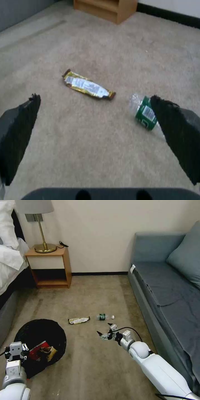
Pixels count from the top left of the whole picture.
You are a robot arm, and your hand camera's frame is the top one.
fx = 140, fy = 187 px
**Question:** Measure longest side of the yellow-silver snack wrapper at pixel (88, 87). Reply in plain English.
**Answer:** Measured end to end, the yellow-silver snack wrapper at pixel (88, 87) is approximately 20.5 cm.

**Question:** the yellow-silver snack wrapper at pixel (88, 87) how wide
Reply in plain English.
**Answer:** The width across the yellow-silver snack wrapper at pixel (88, 87) works out to 5.0 cm.

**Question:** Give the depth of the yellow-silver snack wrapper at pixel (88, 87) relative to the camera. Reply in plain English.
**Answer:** The image puts the yellow-silver snack wrapper at pixel (88, 87) at a depth of 49.1 cm.

